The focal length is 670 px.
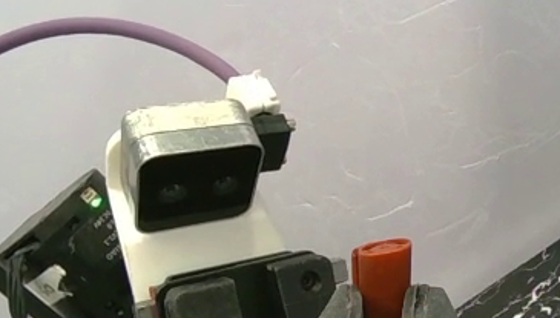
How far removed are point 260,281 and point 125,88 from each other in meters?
0.495

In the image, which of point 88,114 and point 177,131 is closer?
point 177,131

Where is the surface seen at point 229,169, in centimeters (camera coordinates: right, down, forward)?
(-1.6, 0.4, 23.9)

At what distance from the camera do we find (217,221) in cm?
25.7

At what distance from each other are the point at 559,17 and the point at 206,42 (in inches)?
15.58

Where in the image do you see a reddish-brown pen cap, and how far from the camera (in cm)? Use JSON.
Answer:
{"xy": [382, 315], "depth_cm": 13.2}

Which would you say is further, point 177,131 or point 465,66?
point 465,66

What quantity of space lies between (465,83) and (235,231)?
552 millimetres

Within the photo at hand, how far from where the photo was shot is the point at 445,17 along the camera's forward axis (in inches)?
28.55

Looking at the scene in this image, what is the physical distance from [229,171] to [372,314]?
0.381ft

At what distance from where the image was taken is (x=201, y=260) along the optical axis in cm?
25.0

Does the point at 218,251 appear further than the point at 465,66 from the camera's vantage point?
No

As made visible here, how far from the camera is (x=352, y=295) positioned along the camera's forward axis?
5.13 inches

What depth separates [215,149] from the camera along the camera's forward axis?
9.05 inches

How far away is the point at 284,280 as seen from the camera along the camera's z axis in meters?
0.239

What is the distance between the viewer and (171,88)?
2.341ft

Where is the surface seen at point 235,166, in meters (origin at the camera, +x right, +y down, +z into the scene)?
(-0.014, 0.003, 0.240)

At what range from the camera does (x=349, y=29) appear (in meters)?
0.716
